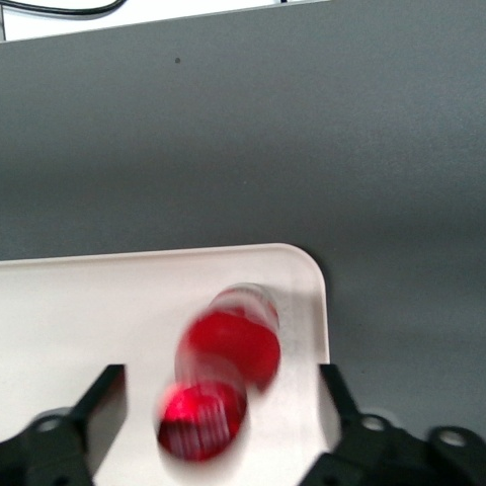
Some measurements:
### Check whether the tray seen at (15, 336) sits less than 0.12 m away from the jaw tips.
Nope

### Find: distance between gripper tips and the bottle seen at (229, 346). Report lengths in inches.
0.6 in

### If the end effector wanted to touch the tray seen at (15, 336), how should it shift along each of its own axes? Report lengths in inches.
Left 6.6 in, down 1.5 in and forward 5.6 in

